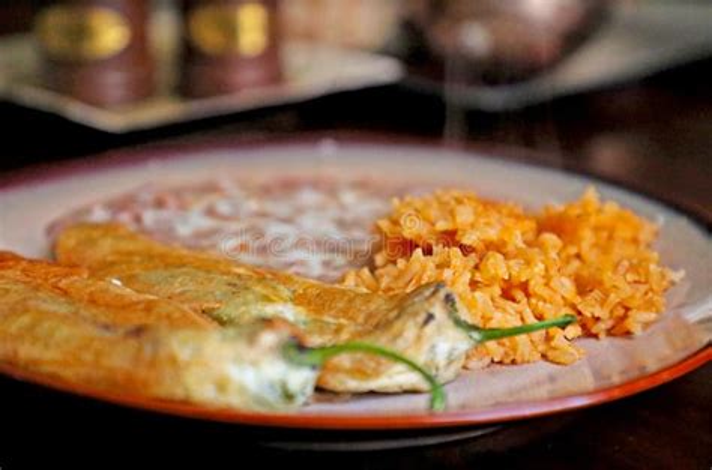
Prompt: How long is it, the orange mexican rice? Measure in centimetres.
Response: 10.2 centimeters

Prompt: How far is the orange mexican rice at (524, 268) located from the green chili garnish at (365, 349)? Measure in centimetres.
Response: 8.6 centimeters

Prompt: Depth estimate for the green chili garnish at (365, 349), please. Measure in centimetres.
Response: 49.7 centimeters

